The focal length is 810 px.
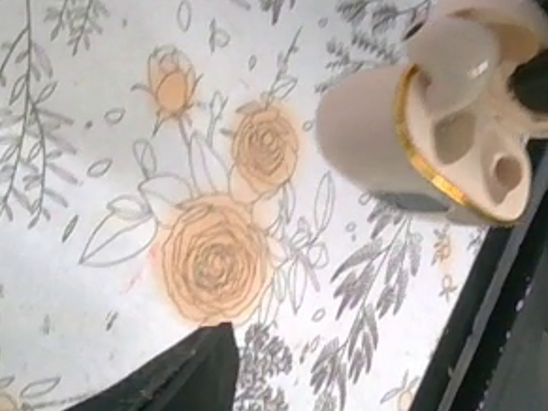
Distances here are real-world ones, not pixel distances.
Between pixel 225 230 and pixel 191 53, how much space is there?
0.181ft

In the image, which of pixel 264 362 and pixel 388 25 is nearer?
pixel 264 362

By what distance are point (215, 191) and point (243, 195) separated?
11 millimetres

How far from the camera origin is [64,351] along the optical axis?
227 mm

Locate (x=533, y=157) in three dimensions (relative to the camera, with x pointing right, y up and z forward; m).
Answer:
(0.125, 0.023, 0.377)

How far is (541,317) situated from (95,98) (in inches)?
9.30

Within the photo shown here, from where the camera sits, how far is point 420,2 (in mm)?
323

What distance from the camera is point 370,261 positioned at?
30.1cm

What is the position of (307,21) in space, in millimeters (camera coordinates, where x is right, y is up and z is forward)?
(13, 63, 285)

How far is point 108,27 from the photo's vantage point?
239 millimetres

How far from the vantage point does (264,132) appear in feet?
0.891

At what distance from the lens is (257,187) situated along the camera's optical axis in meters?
0.270

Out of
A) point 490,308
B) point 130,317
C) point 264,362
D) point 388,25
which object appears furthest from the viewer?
point 490,308

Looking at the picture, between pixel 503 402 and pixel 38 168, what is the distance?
0.228 meters

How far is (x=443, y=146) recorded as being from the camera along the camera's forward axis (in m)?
0.163

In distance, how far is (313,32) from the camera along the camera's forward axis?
0.287 metres

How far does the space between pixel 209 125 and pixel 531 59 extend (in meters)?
0.121

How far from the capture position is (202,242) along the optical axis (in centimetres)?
25.6

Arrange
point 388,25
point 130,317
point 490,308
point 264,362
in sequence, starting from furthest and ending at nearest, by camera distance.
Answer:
1. point 490,308
2. point 388,25
3. point 264,362
4. point 130,317

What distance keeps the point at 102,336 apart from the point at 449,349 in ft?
0.516

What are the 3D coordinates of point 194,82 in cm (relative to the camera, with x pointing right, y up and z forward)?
(-2.3, 3.7, 25.6)
